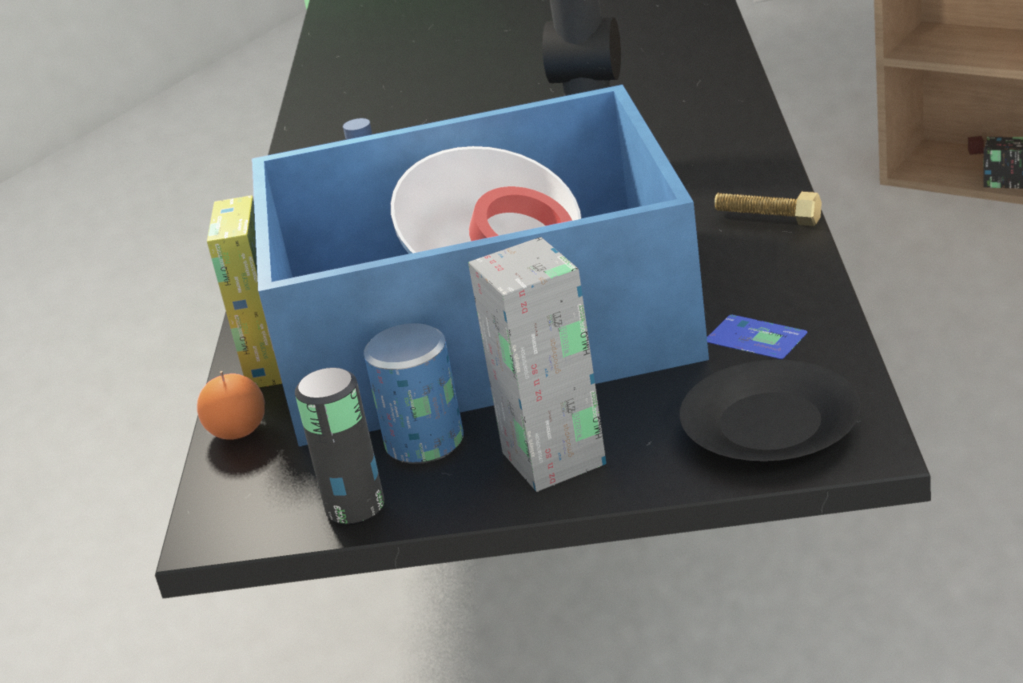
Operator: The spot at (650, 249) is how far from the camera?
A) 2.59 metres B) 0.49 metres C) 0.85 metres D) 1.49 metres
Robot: D) 1.49 metres
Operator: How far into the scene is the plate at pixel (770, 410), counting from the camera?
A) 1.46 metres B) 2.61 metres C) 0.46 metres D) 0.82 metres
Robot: A) 1.46 metres
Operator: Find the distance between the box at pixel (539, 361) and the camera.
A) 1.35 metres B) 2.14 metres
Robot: A) 1.35 metres
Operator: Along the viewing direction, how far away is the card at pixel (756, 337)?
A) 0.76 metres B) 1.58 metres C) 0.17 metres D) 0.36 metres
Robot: B) 1.58 metres
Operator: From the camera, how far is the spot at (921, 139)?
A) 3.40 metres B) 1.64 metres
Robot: A) 3.40 metres
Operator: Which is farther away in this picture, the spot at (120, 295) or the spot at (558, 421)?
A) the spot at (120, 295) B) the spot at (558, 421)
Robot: A) the spot at (120, 295)
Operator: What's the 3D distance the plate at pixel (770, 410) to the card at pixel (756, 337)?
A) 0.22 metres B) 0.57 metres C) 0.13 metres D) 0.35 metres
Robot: C) 0.13 metres
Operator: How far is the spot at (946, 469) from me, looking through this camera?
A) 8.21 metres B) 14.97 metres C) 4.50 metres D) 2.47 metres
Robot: D) 2.47 metres
